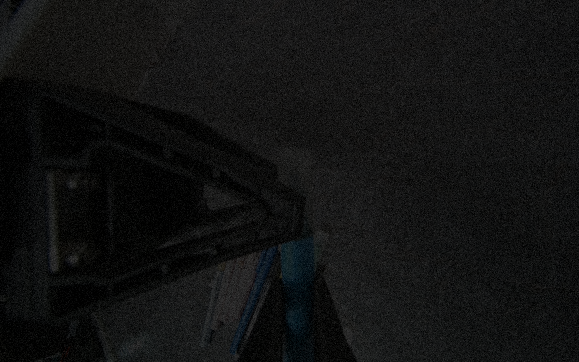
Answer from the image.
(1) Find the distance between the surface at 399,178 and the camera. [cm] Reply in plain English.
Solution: Its depth is about 21.3 cm.
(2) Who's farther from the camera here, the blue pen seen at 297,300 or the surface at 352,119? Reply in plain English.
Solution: The surface at 352,119 is deeper.
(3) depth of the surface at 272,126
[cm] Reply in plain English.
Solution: 31.0 cm.
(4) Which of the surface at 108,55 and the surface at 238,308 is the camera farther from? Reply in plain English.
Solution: The surface at 238,308 is more distant.
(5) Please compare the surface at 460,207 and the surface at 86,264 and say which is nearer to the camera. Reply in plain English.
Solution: The surface at 86,264 is nearer.
